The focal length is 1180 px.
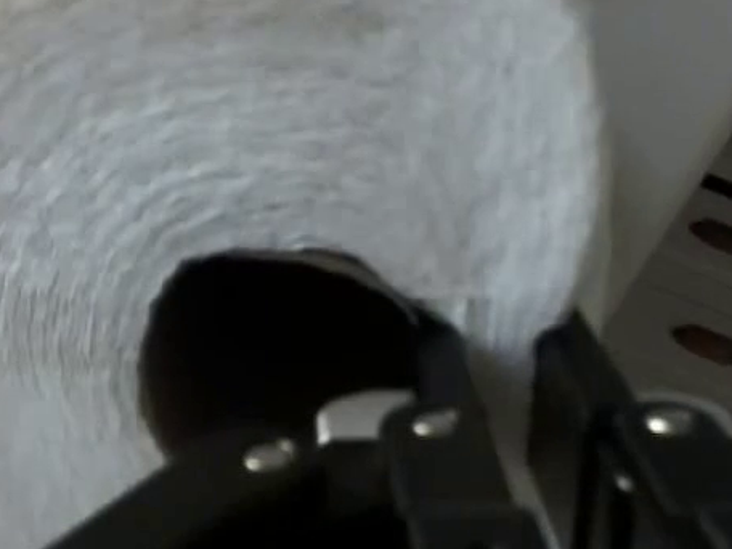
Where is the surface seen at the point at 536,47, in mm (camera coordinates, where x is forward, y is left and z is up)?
(135, -19, 26)

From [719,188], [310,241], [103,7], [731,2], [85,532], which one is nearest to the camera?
[85,532]

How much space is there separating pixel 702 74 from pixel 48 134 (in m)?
0.655

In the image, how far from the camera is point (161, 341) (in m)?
0.152

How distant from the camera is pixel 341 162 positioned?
0.471 feet

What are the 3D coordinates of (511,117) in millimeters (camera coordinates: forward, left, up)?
(140, -17, 19)

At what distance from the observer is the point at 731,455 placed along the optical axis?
0.125 meters

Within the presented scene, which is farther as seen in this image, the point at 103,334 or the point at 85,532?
the point at 103,334

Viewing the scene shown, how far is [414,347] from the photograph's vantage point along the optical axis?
153 mm

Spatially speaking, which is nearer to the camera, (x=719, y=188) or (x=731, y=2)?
(x=731, y=2)

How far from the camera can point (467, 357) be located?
0.159 metres

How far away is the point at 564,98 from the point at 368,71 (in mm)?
23

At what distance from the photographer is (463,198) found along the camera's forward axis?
0.482 feet

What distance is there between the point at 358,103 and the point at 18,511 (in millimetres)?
72

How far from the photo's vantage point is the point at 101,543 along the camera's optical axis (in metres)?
0.106

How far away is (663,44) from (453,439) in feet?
2.122

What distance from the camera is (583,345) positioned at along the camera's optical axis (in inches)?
5.98

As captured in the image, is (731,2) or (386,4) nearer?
(386,4)

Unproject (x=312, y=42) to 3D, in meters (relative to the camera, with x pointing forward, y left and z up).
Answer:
(0.134, 0.006, 0.027)

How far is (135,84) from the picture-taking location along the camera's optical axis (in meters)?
0.134

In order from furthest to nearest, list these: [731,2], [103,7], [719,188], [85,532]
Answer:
[719,188], [731,2], [103,7], [85,532]
